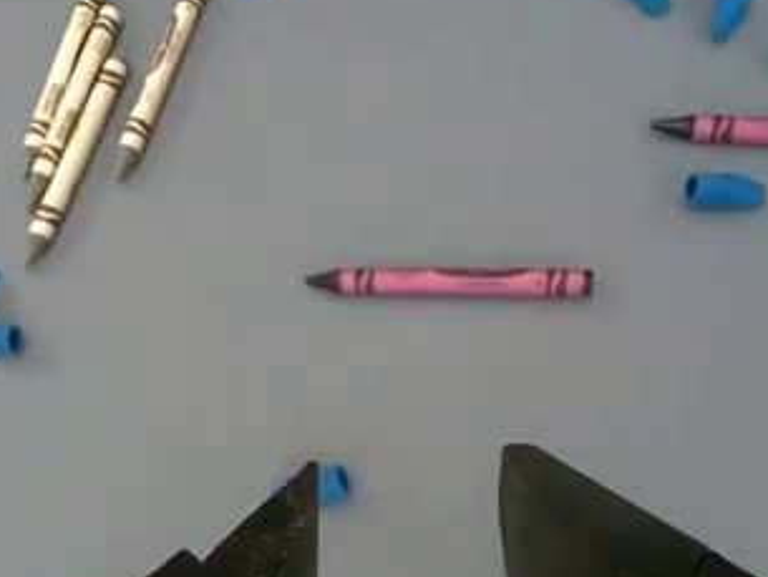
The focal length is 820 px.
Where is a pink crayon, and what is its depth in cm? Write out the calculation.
Location: (361, 283)
Edge pixels: (308, 283), (592, 283)
Apparent size = 592 - 308 = 284 px
Real size: about 9.1 cm
Distance = focal length * real size / apparent size = 820 * 9.1 / 284 = 26.3 cm
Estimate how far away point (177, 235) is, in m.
0.294
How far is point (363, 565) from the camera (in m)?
0.245
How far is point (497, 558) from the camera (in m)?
0.238
